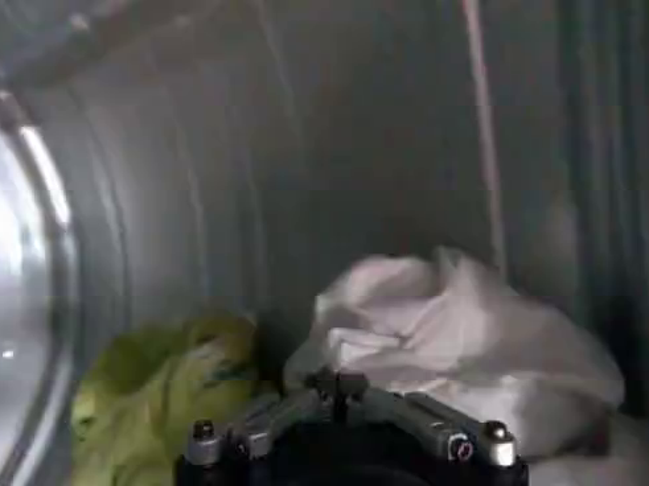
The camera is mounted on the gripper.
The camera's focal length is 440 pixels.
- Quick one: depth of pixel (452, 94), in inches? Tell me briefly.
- Pixel (452, 94) sits 10.5 in from the camera.
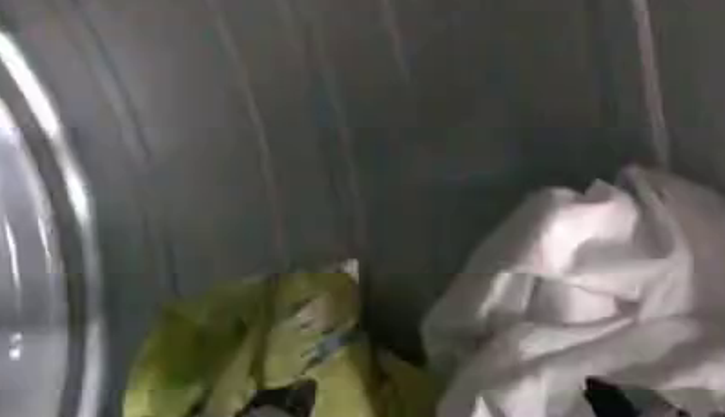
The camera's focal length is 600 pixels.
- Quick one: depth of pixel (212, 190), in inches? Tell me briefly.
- Pixel (212, 190) sits 18.0 in from the camera.
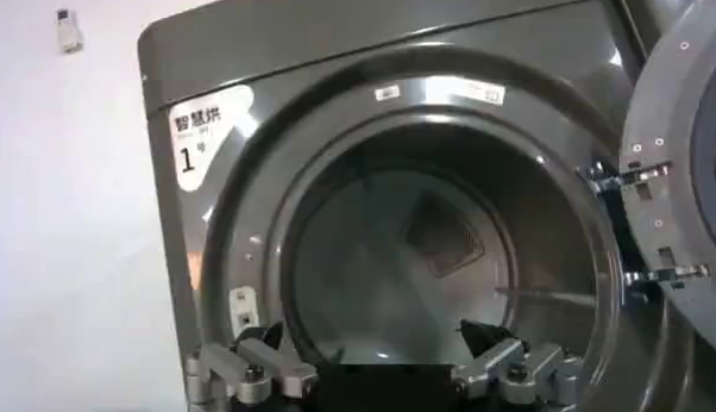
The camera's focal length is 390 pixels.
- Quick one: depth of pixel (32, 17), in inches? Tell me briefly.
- Pixel (32, 17) sits 12.0 in from the camera.
